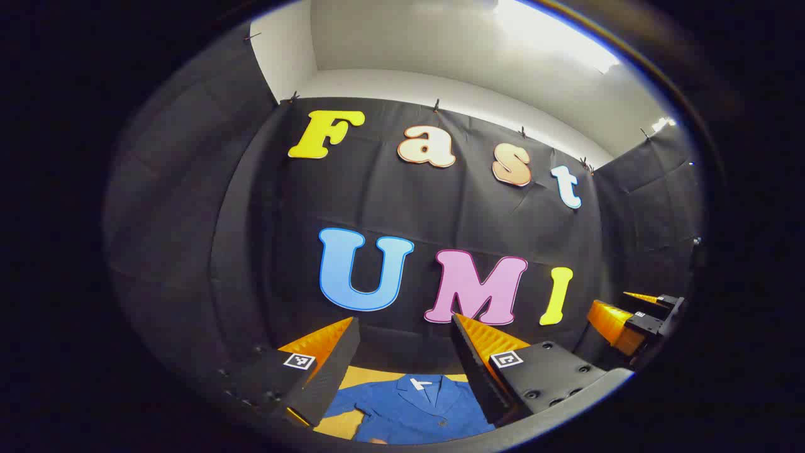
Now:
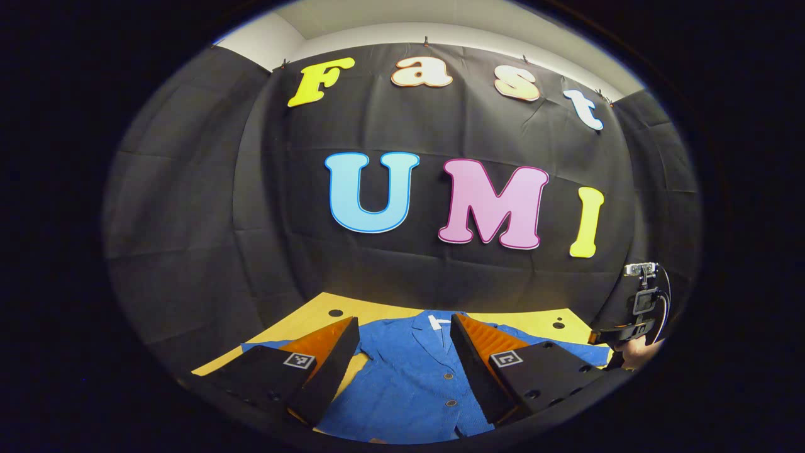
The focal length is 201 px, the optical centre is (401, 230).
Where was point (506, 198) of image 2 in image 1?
[489, 285]
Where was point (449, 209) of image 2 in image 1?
[436, 295]
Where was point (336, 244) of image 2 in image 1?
[319, 312]
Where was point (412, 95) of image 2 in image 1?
[415, 172]
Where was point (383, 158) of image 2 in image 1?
[380, 242]
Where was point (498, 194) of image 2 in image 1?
[482, 282]
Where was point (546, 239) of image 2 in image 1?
[520, 314]
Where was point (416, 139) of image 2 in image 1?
[412, 223]
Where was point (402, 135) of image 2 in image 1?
[400, 217]
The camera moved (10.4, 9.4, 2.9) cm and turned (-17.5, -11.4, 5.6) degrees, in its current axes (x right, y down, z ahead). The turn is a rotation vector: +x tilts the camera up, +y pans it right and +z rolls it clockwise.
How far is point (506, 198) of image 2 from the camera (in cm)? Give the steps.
Same point in image 1: (489, 285)
Lens distortion: too large to triangulate
Depth by eye ≈ 52.6 cm
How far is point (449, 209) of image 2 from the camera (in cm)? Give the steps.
Same point in image 1: (436, 295)
Lens distortion: too large to triangulate
Depth by eye ≈ 57.5 cm
